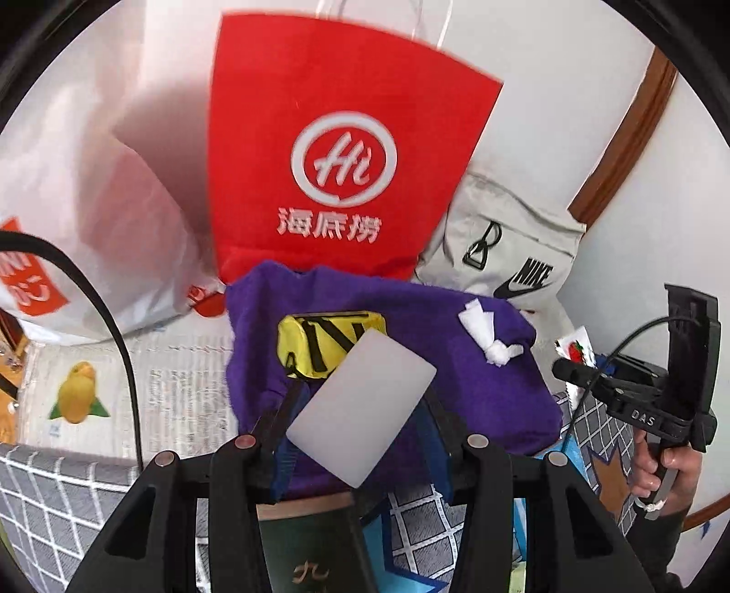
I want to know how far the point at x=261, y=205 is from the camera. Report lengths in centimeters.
Roughly 22.2 centimeters.
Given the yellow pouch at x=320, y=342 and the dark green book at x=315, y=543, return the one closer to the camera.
The dark green book, I think.
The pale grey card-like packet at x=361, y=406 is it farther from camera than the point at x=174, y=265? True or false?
False.
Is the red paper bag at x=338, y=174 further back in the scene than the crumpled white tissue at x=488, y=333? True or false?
False.
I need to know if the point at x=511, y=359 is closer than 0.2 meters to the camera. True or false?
False.
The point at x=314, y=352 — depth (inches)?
Somewhere near 9.4 inches.
